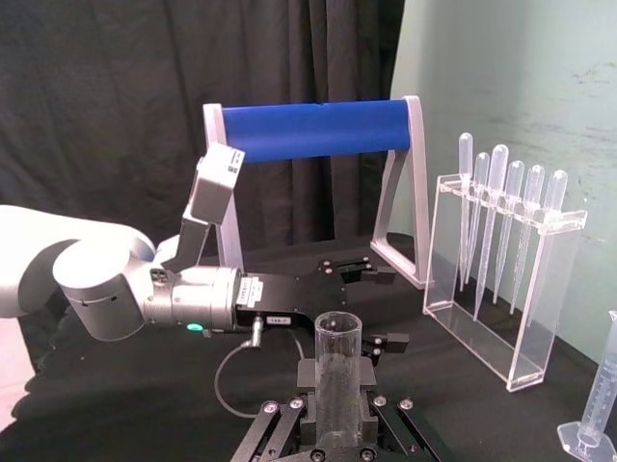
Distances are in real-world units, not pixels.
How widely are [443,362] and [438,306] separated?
10.6 centimetres

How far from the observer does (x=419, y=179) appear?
54.9cm

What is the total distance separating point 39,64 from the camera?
3.145 feet

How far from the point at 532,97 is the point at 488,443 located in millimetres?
698

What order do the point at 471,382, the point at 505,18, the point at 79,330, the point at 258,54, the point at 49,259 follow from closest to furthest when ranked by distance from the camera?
1. the point at 49,259
2. the point at 471,382
3. the point at 79,330
4. the point at 505,18
5. the point at 258,54

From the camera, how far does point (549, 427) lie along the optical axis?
34.3 cm

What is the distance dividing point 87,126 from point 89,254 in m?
0.891

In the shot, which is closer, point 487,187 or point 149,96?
point 487,187

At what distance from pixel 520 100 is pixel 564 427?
2.241 ft

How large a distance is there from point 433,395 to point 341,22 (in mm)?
703

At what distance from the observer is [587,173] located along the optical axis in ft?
2.200

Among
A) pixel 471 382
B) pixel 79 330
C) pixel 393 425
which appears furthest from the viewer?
pixel 79 330

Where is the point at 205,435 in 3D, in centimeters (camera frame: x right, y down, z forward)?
(-9.8, 18.2, 34.6)

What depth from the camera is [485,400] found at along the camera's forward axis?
37.3 cm

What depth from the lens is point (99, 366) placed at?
1.429 feet

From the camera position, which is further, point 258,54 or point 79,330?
point 258,54

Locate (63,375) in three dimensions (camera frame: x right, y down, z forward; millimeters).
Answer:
(-280, 156, 422)

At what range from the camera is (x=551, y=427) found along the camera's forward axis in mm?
343

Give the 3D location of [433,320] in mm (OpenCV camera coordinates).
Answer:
(160, 111, 500)

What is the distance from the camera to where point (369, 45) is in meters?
0.791

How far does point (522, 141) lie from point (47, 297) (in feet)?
2.848

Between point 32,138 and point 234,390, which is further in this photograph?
point 32,138

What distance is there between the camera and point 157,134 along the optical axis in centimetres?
107.0
